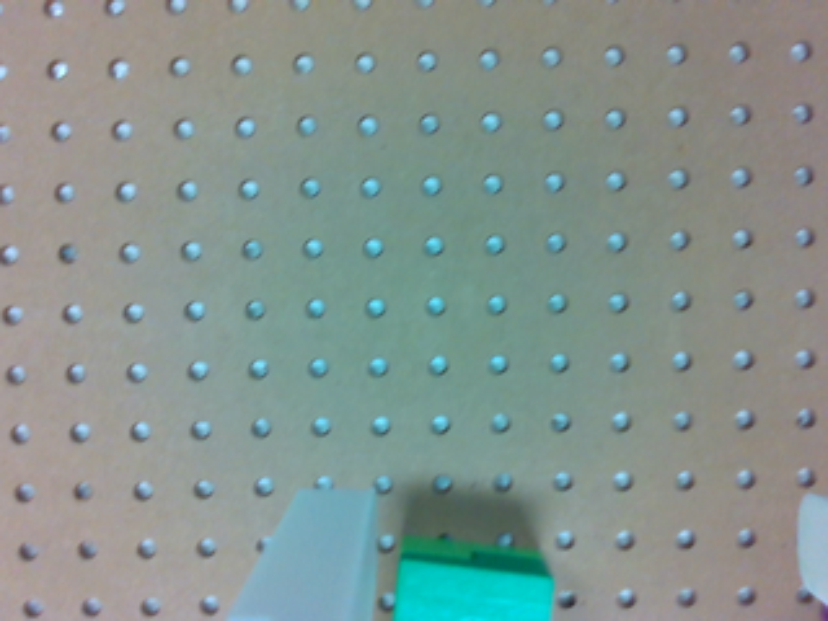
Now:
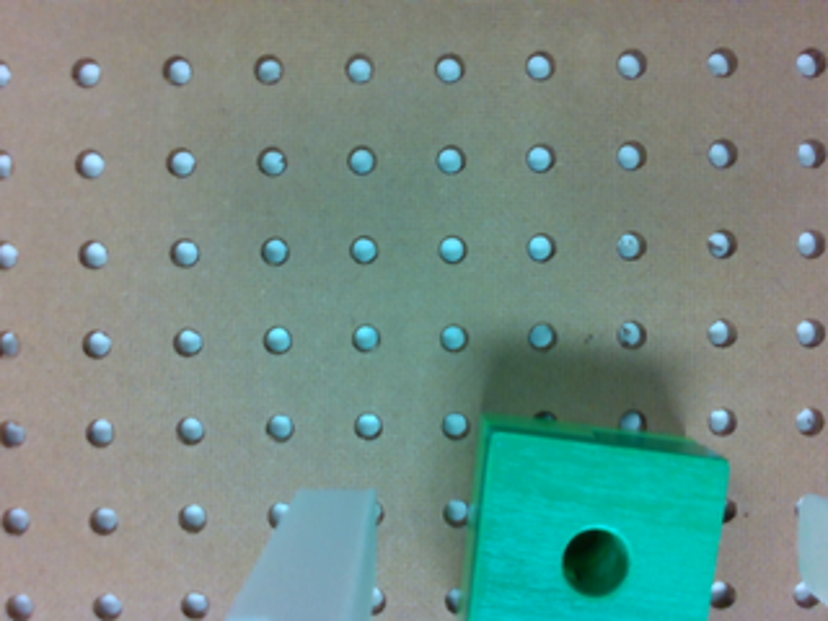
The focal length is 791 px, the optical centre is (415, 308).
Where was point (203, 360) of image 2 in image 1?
[215, 501]
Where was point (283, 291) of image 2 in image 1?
[269, 454]
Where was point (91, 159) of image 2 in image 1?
[141, 369]
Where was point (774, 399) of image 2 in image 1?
[599, 525]
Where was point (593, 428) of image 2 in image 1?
[475, 547]
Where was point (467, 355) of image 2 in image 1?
[392, 496]
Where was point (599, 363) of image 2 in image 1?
[481, 501]
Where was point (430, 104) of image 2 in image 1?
[366, 331]
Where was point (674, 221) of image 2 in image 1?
[529, 407]
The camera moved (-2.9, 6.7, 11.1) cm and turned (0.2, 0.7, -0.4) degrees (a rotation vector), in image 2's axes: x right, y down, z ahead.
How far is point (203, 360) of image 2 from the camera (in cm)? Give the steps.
In image 1: (215, 501)
Lens distortion: small
Without the rotation = (215, 501) rotated by (-0.2, -0.7, 0.4) degrees = (203, 503)
Shift in y = 503 − 360 = 143 px
Pixels from centre = 503 − 308 = 195 px
Depth = (focal length × move down − pixels from centre × move ahead) / shift = (791 × 6.7 − 195 × 11.1) / 143 = (5299.7 − 2164.5) / 143 = 3135.2 / 143 = 21.9 cm
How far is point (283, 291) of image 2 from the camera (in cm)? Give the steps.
In image 1: (269, 454)
Lens distortion: small
Without the rotation = (269, 454) rotated by (-0.2, -0.7, 0.4) degrees = (258, 456)
Shift in y = 456 − 291 = 165 px
Pixels from centre = 456 − 308 = 148 px
Depth = (focal length × move down − pixels from centre × move ahead) / shift = (791 × 6.7 − 148 × 11.1) / 165 = (5299.7 − 1642.8) / 165 = 3656.9 / 165 = 22.2 cm
